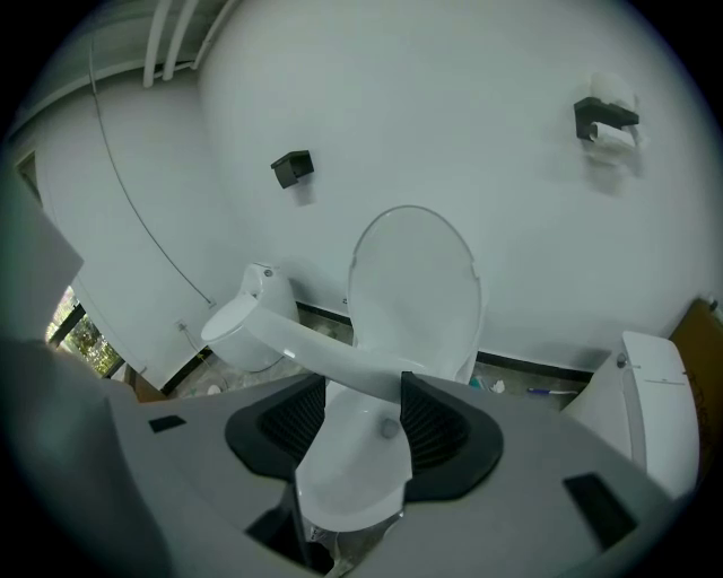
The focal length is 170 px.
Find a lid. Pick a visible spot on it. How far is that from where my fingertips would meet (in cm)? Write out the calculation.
Where the fingertips would meet: pixel (351, 371), depth ≈ 10.7 cm
Lid: pixel (415, 289), depth ≈ 37.3 cm
Ahead = object depth - fingertip depth = 37.3 - 10.7 = 26.6 cm
Right of the fingertips ≈ 12.5 cm
Down from the fingertips ≈ -5.8 cm
Total distance = sqrt(ahead^2 + right^2 + down^2) = sqrt(26.6^2 + 12.5^2 + (-5.8)^2) = 30.0 cm
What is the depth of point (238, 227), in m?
1.278
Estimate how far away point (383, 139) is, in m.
0.450
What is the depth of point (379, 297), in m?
0.437
